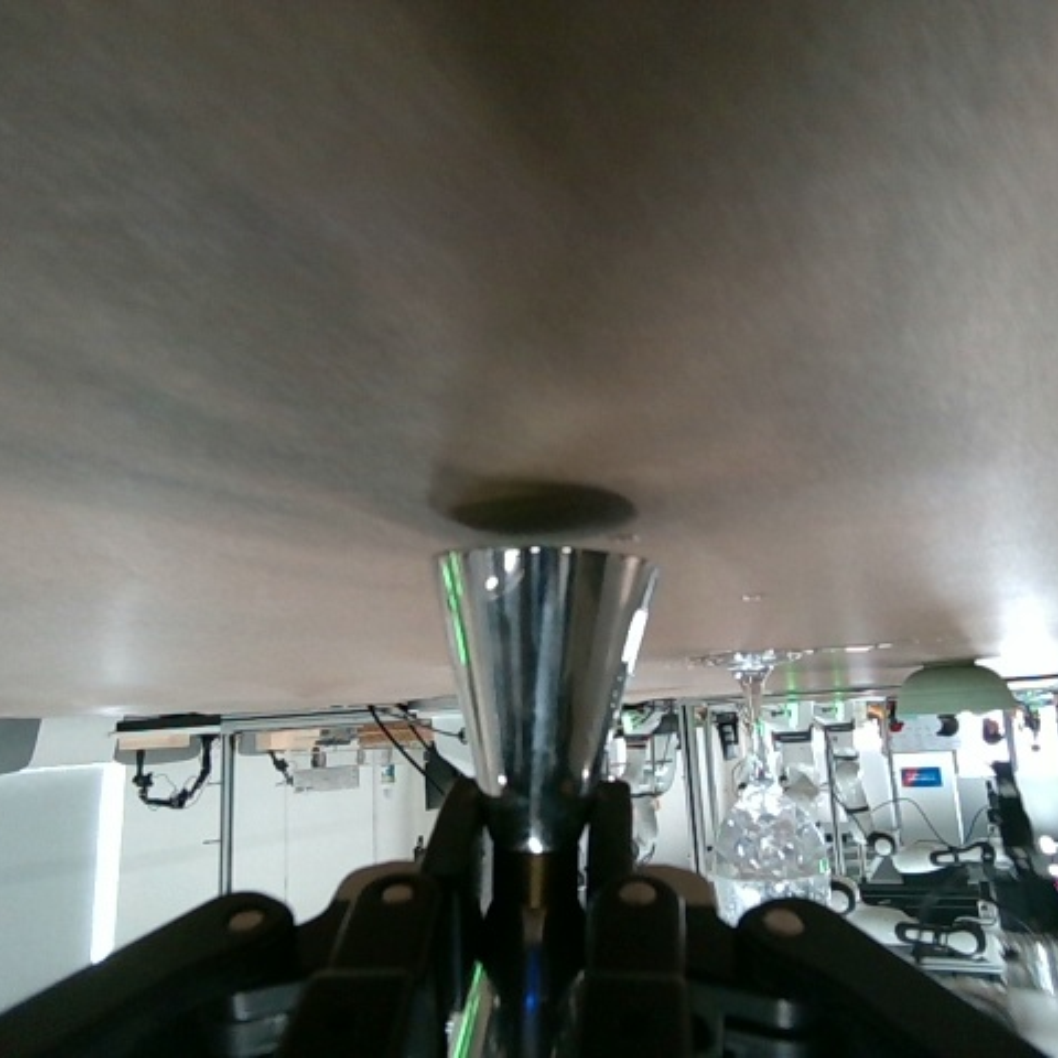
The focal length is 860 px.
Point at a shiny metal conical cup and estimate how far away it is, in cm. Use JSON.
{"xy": [547, 622], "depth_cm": 13.1}
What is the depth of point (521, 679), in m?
0.13
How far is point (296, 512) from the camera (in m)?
0.14
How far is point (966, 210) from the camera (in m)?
0.07
